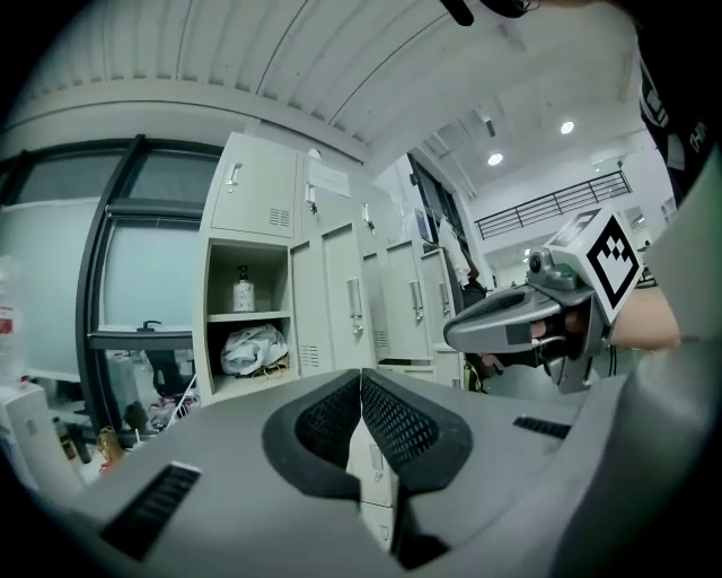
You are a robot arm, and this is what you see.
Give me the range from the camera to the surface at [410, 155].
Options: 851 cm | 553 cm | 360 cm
360 cm
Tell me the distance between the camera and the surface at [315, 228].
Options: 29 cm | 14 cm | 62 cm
62 cm
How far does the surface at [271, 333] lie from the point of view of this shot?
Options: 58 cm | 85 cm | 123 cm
58 cm
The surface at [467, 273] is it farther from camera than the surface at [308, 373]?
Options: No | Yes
Yes
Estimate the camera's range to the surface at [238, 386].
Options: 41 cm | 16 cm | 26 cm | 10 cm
41 cm
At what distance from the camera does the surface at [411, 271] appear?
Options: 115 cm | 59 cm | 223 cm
59 cm
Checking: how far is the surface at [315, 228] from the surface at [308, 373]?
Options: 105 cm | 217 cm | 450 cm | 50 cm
50 cm
